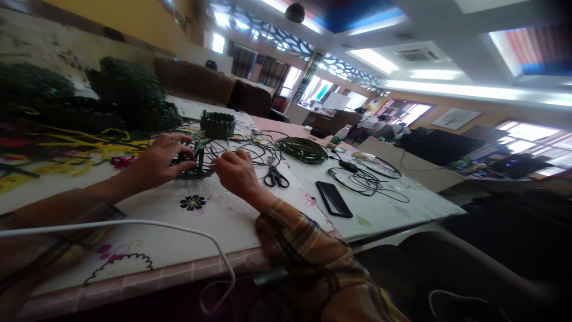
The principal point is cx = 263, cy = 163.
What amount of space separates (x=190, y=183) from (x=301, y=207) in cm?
30.8

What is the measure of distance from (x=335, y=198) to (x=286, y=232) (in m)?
0.297

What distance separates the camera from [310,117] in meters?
3.754

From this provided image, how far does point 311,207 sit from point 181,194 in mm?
344

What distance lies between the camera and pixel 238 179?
25.6 centimetres

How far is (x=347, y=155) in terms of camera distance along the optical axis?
937 mm

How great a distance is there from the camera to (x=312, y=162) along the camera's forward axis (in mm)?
655

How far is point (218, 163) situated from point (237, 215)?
0.528 ft

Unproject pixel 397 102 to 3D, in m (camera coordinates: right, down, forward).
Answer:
(5.898, -3.574, 6.115)

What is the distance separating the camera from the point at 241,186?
26.3cm

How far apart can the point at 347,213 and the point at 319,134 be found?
949 mm

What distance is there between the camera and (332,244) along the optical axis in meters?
0.245

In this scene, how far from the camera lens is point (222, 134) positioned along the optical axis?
606mm

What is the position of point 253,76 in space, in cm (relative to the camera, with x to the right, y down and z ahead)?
(-34.9, -369.2, 445.8)

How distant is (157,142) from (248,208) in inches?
10.13

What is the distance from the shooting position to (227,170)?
0.827 feet

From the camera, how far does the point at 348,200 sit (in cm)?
48.0

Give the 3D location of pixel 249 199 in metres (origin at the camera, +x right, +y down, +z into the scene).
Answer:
(-0.028, 0.092, 0.273)
